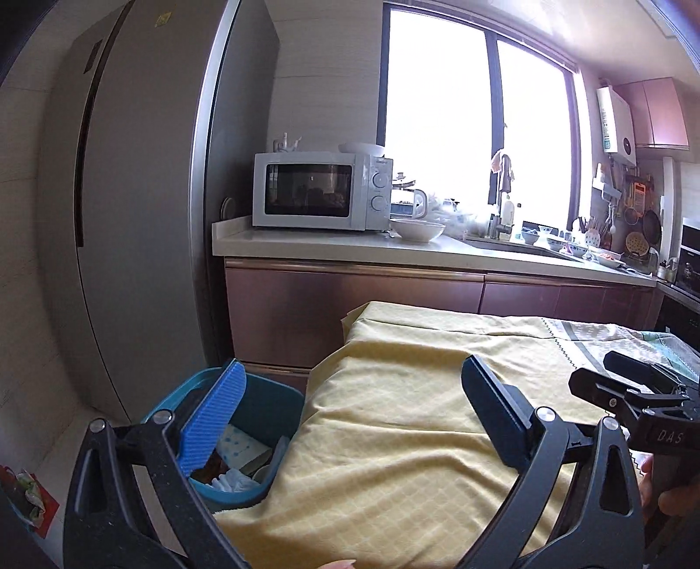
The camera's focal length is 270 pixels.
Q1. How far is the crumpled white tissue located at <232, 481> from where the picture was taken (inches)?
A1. about 10.0 inches

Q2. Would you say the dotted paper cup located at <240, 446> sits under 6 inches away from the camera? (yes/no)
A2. no

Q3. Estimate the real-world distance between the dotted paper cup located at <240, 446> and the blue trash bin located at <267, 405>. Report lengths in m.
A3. about 0.087 meters

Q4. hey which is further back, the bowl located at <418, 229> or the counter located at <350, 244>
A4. the bowl

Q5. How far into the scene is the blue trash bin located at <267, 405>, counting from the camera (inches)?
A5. about 13.7 inches

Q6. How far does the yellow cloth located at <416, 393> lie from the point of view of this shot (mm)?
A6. about 273 millimeters

